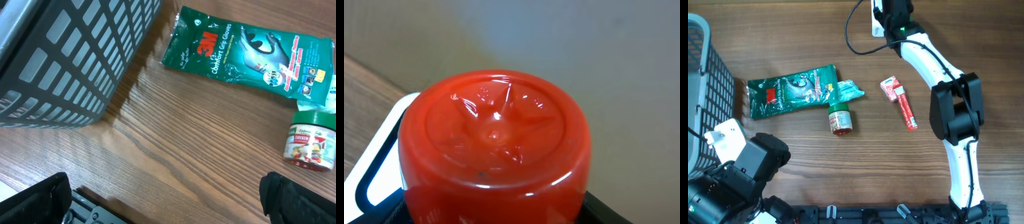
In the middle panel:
Are the gripper and the white slab near column 381, row 154 aligned to within 0.033 metres?
Answer:
No.
What's the approach-axis offset to the white slab near column 381, row 154 from the fingertips? Use a full sentence.
Answer:
To be level with the white slab near column 381, row 154, the gripper must still advance 0.044 metres.
